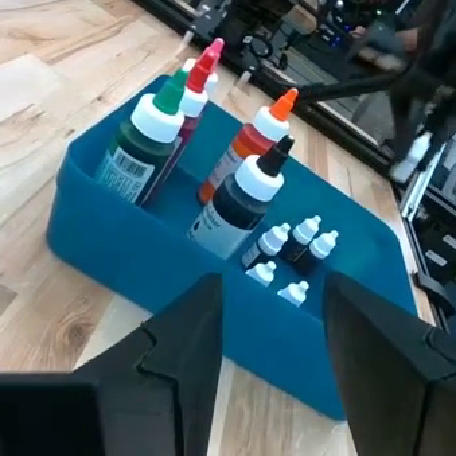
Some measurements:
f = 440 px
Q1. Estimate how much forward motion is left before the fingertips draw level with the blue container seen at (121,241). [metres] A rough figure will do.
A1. 0.13 m

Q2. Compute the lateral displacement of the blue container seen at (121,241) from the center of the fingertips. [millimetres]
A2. Left 77 mm

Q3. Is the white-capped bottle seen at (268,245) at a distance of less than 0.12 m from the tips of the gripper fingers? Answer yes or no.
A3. No

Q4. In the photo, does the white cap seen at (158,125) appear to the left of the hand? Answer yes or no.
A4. Yes

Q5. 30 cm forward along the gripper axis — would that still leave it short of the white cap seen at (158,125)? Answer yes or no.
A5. No

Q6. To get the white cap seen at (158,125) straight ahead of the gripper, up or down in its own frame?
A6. Up

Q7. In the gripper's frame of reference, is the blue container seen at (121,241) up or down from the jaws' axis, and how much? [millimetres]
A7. Down 42 mm

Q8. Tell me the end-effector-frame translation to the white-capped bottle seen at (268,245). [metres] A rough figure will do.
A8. Right 0.01 m / down 0.08 m / forward 0.22 m

